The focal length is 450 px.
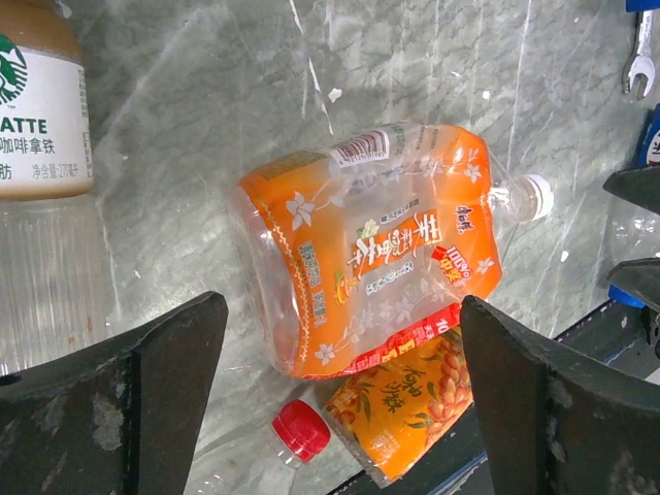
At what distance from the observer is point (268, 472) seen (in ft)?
0.959

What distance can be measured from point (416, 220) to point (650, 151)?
25.4 cm

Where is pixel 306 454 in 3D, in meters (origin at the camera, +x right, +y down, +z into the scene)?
(-0.012, 0.113, 0.243)

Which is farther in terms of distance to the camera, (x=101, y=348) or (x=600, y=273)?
(x=600, y=273)

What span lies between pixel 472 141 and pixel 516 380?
0.176 metres

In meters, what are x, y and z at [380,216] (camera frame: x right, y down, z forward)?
(0.024, -0.015, 0.214)

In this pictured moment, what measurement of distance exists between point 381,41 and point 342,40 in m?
0.024

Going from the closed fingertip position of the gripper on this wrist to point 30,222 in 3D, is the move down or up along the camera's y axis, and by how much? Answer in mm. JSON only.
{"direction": "up", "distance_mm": 27}

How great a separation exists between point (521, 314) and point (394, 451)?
0.575 feet

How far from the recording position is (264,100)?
23.7 cm

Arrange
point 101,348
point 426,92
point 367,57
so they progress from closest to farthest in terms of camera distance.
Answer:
1. point 101,348
2. point 367,57
3. point 426,92

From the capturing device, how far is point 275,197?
0.627 feet

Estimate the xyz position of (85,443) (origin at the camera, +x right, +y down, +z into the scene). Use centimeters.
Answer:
(-4.1, 3.3, 7.6)

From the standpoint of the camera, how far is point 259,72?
0.763 ft

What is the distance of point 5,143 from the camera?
0.155 metres

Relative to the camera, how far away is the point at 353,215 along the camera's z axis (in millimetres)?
202

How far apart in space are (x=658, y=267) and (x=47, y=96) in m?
0.259

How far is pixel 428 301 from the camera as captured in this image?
25.2cm

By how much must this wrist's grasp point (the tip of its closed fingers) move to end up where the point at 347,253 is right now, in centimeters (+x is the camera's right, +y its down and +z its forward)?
(0.4, -1.6, 5.4)

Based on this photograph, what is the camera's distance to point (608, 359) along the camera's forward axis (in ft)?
1.383

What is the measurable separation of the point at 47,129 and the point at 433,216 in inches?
6.97

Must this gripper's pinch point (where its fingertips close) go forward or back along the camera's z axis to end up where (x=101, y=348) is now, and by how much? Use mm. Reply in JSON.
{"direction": "back", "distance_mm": 51}

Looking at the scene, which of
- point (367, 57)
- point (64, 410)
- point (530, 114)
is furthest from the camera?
point (530, 114)

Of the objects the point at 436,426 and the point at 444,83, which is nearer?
the point at 436,426

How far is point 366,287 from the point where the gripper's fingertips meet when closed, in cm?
7.3

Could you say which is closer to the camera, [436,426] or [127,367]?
[127,367]

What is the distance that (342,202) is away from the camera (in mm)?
199
